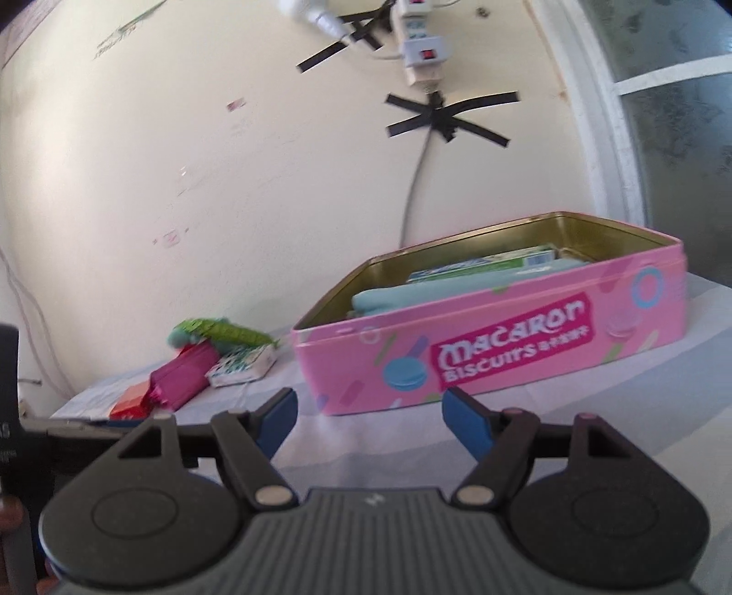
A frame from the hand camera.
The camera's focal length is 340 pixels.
| the point at [453, 101] distance to camera | 456 mm. |
| measured distance the point at [144, 223] to the point at [192, 233] | 113 mm. |
| more remote of the point at [144, 223] and the point at [300, 328] | The point at [144, 223]. |
| nearer to lens (the point at [535, 307] / the point at [192, 233]) | The point at [535, 307]. |
| closer to camera (the point at [223, 446] vs the point at [356, 180]) | The point at [223, 446]. |
